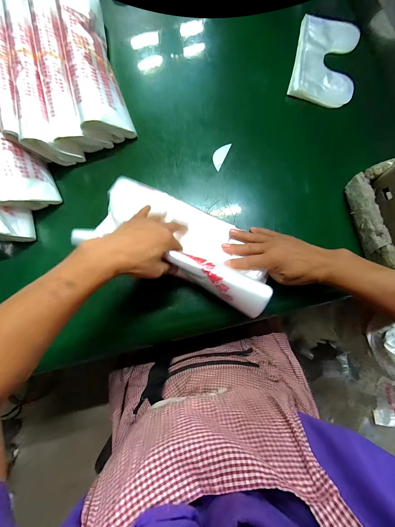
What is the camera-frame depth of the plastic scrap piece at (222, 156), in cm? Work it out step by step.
Opposite edges: (230, 143), (217, 171)
Physical size across the line of sight ~ 5.8 cm
Size in pixels = sqrt((230 - 217)**2 + (171 - 143)**2) = 31 px
Focal length ~ 230 px
Depth = focal length * physical size / size in pixels = 230 * 5.8 / 31 = 43.0 cm
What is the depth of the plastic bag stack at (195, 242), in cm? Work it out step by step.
Opposite edges: (73, 229), (265, 308)
Physical size across the line of sight ~ 32.4 cm
Size in pixels = sqrt((265 - 73)**2 + (308 - 229)**2) = 208 px
Depth = focal length * physical size / size in pixels = 230 * 32.4 / 208 = 35.8 cm
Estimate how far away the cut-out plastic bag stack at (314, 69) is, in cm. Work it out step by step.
Opposite edges: (335, 20), (318, 105)
Physical size across the line of sight ~ 16.9 cm
Size in pixels = sqrt((335 - 318)**2 + (105 - 20)**2) = 87 px
Depth = focal length * physical size / size in pixels = 230 * 16.9 / 87 = 44.7 cm
